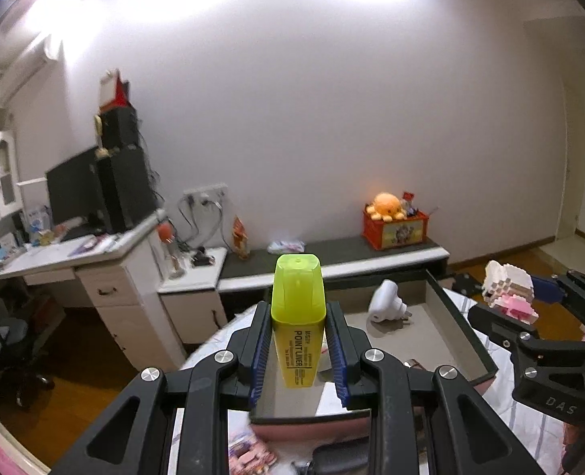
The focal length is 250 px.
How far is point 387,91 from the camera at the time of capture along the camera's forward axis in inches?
44.00

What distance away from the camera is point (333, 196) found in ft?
4.335

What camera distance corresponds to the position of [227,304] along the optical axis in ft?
3.564

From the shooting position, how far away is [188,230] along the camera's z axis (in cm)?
130.0

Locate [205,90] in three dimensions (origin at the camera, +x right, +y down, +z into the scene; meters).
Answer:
(-0.441, -0.743, 1.037)

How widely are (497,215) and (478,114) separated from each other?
32.24 inches

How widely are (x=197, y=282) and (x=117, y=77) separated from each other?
1.073 meters

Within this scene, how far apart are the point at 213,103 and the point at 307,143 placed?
0.530 meters

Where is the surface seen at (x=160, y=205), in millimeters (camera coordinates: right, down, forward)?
(-736, -184, 1238)

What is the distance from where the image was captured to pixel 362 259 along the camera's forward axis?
1.148 meters

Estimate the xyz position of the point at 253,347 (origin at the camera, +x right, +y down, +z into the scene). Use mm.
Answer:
(-14, 38, 80)

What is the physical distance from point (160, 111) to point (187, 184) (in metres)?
0.441

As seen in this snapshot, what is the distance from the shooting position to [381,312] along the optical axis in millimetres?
336

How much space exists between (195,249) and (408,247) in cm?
115.5

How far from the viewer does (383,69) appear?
106.6 cm

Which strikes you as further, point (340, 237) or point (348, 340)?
point (340, 237)

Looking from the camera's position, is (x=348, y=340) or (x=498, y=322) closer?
(x=348, y=340)

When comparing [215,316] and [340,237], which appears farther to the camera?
[340,237]

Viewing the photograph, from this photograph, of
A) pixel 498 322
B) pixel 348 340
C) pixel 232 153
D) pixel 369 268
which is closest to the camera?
pixel 348 340

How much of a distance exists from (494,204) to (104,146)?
2.494 meters

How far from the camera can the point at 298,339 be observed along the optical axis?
0.101m

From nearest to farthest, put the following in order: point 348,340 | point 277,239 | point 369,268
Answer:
point 348,340
point 369,268
point 277,239

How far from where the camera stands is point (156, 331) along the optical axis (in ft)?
3.041
